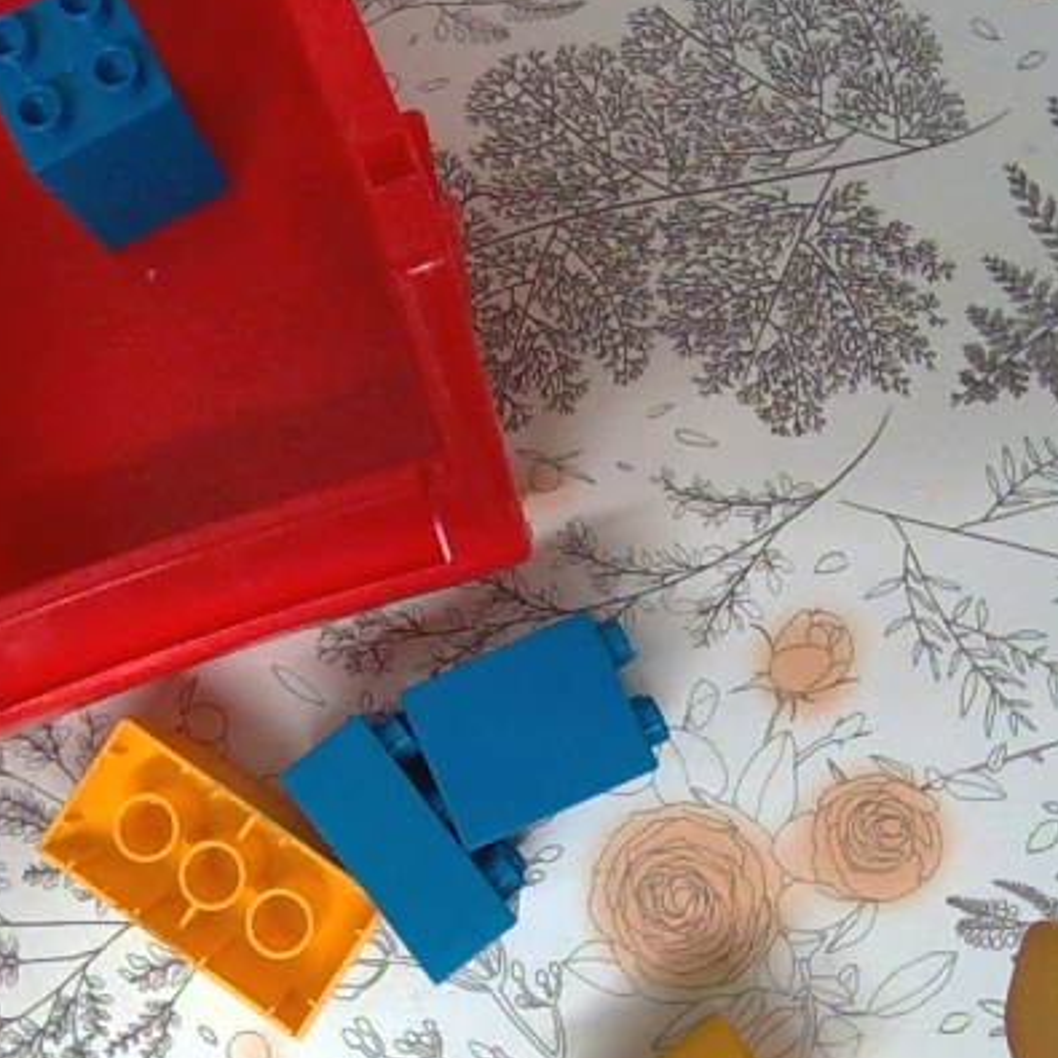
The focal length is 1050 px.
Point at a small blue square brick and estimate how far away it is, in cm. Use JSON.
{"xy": [92, 105], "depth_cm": 19.6}
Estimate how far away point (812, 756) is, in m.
0.218
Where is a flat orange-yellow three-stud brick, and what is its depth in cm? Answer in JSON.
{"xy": [204, 869], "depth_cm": 20.6}
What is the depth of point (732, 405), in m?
0.226
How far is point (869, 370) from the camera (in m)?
0.224
